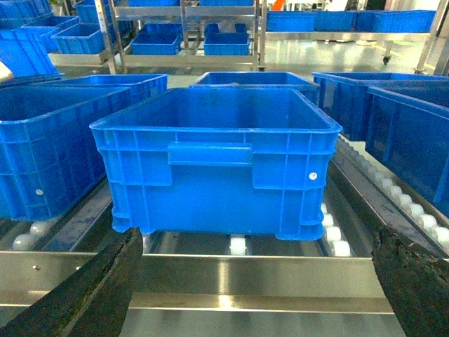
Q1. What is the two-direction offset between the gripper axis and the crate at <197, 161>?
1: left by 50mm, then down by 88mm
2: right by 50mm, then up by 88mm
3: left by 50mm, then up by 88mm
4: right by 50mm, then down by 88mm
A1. 1: left by 50mm, then down by 88mm

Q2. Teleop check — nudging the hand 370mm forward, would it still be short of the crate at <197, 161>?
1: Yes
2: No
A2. 2: No

